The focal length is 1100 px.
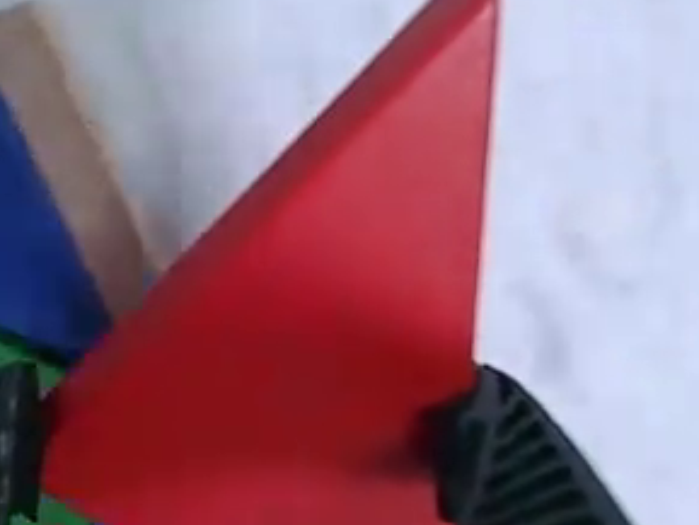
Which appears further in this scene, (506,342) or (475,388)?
(506,342)

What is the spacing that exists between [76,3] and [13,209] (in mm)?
31

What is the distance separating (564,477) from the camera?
0.369 feet

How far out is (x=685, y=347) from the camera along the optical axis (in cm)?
17.6

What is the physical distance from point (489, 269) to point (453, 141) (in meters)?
0.06

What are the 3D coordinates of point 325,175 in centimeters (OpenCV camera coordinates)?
(-0.2, -0.9, 11.0)

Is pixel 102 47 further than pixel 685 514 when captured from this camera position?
No

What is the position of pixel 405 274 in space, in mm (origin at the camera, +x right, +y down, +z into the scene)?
(6, 1, 119)

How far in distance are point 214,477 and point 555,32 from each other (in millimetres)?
76

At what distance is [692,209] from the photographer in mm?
167

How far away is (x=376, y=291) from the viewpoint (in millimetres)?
119

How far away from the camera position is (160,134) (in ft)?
0.52

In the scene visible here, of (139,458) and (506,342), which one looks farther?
(506,342)

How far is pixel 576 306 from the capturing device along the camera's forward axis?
17.2cm

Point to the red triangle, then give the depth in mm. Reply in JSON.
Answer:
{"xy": [337, 260], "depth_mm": 116}

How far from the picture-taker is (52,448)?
0.12 meters

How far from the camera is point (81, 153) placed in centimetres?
15.3
